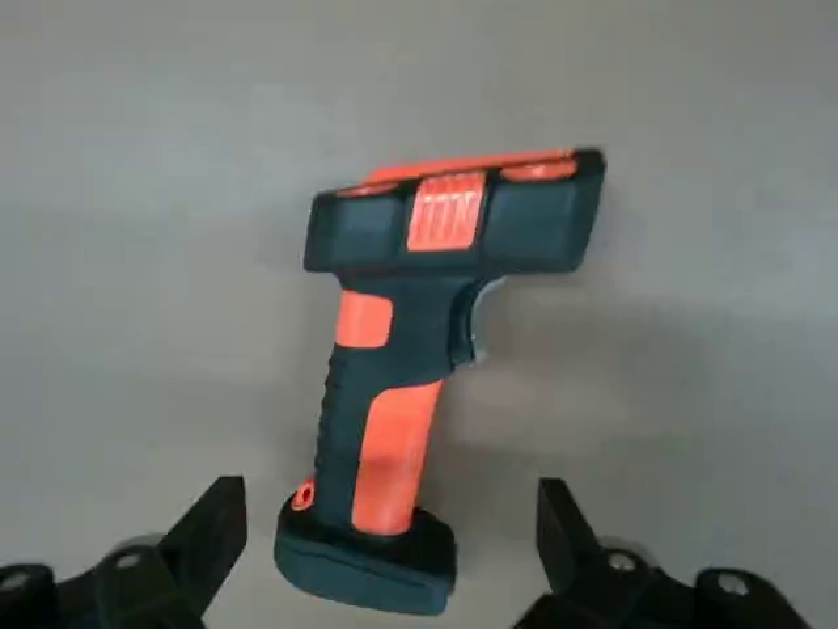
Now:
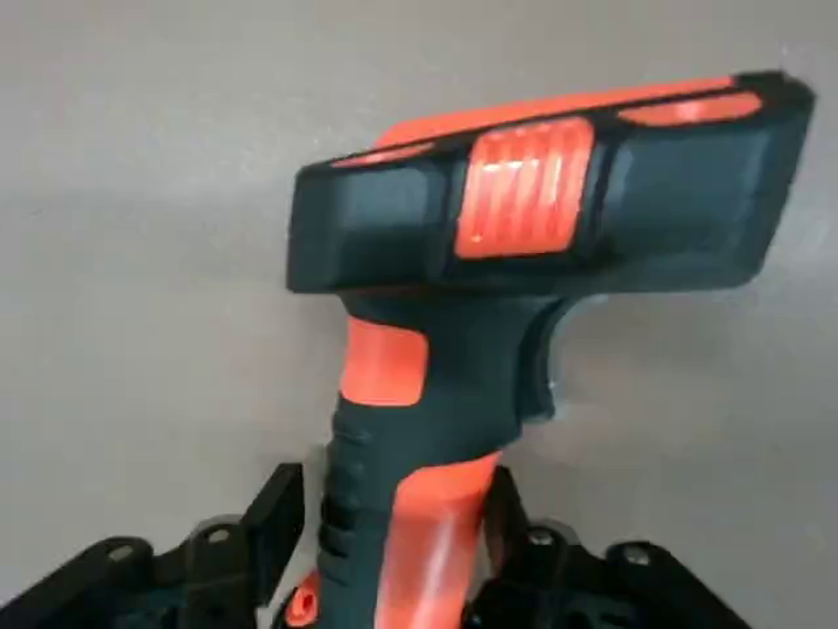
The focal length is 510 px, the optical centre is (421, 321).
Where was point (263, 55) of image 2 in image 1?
[279, 93]
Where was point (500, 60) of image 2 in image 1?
[449, 106]
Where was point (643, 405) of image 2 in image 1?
[545, 358]
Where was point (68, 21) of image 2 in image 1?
[138, 61]
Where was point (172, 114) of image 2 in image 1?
[209, 131]
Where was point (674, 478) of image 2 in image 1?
[567, 413]
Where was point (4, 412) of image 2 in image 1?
[66, 349]
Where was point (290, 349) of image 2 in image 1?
[288, 308]
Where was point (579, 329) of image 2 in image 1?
[500, 300]
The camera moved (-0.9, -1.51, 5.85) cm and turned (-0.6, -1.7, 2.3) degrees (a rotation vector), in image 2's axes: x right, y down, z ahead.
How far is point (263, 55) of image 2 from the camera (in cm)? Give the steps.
In image 1: (279, 93)
Lens distortion: small
Corrected for the turn = (279, 93) rotated by (0.6, 1.7, -2.3) degrees = (285, 94)
Disparity in y = 94 − 55 = 39 px
Pixels from centre = 94 − 321 = -227 px
Depth = (focal length × move down − pixels from centre × move ahead) ÷ disparity = (510 × (-1.51) − (-227) × 5.85) ÷ 39 = (-770.1 − (-1327.95)) ÷ 39 = 557.85 ÷ 39 = 14.3 cm
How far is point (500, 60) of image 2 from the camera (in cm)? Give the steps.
In image 1: (449, 106)
Lens distortion: small
Corrected for the turn = (449, 106) rotated by (0.6, 1.7, -2.3) degrees = (456, 98)
Disparity in x = 456 − 500 = -44 px
Pixels from centre = 456 − 421 = 35 px
Depth = (focal length × move right − pixels from centre × move ahead) ÷ disparity = (510 × (-0.9) − 35 × 5.85) ÷ (-44) = (-459 − 204.75) ÷ (-44) = -663.75 ÷ (-44) = 15.1 cm
